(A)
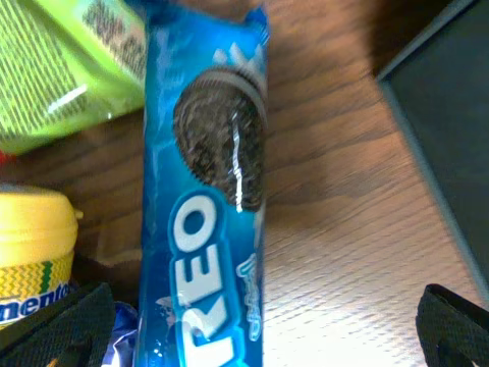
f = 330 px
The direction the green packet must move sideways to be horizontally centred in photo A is right.
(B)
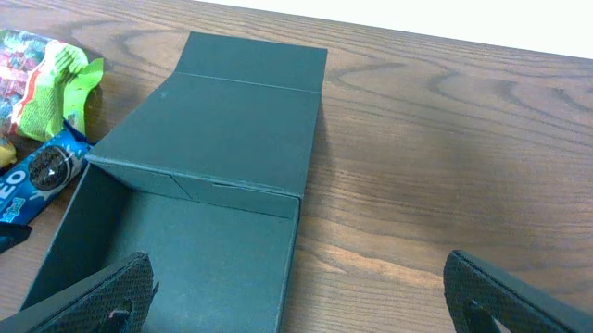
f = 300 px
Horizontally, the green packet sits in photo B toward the left.
